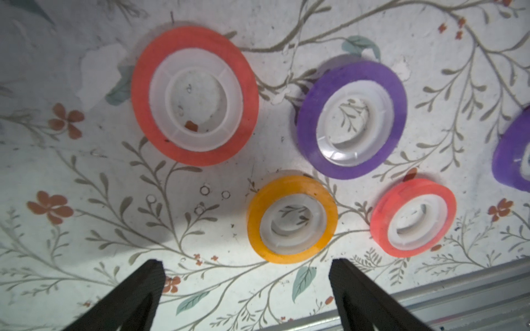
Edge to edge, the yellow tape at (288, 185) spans 5.4 centimetres.
